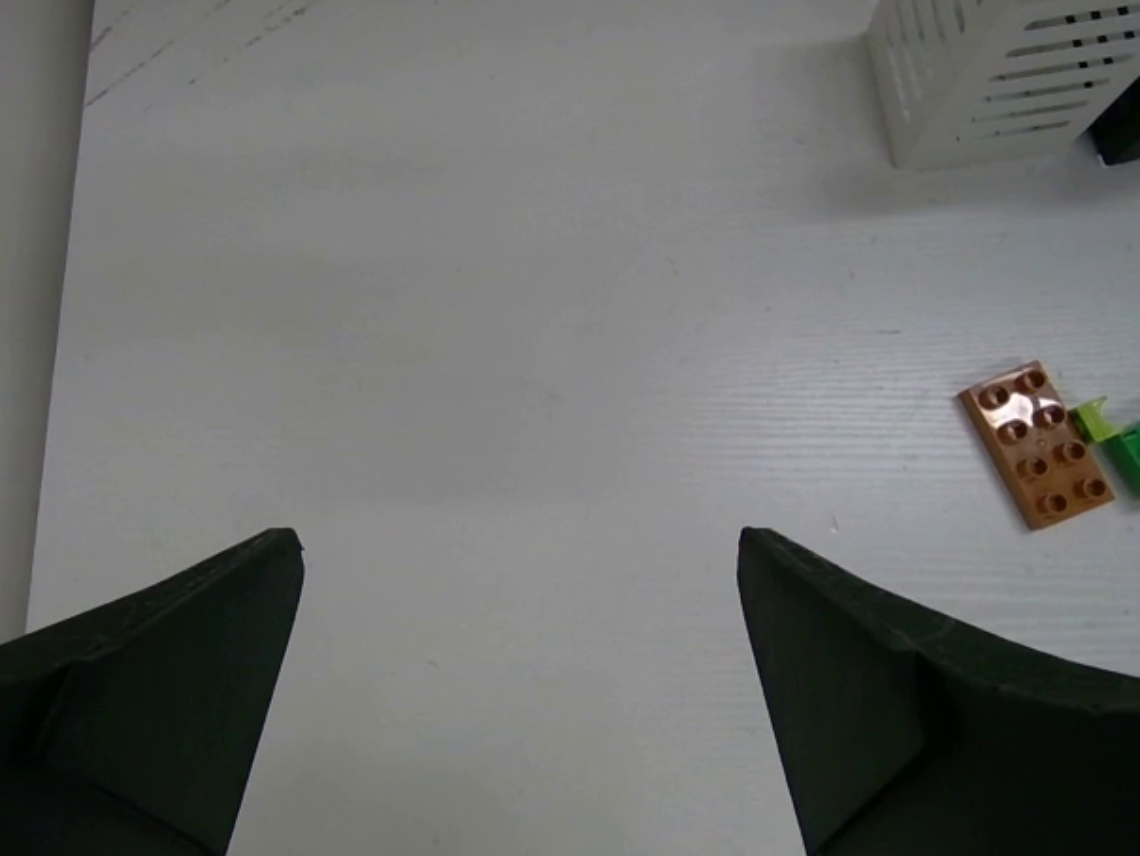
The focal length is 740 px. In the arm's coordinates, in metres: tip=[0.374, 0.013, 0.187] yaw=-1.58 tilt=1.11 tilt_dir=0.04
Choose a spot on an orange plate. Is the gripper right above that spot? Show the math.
Orange plate: at (1054, 479)
Spot straight below the gripper: (574, 588)
Offset right in the picture ≈ 0.196 m
Offset up in the picture ≈ 0.039 m
Picture right, in the arm's axes = (cos(yaw), sin(yaw)) = (cos(-1.58), sin(-1.58)) = (-0.009, -1.000)
Picture up, in the arm's axes = (-sin(yaw), cos(yaw)) = (1.000, -0.009)
Move = offset right · picture right + offset up · picture up = 0.196 · (-0.009, -1.000) + 0.039 · (1.000, -0.009) = (0.037, -0.196) m
Goal = tip + move = (0.374, 0.013) + (0.037, -0.196) = (0.411, -0.183) m
Distance to move = √(0.037² + (-0.196)²) = 0.199 m
Lined up (within 0.02 m)? 0.199 ≥ 0.02, so no
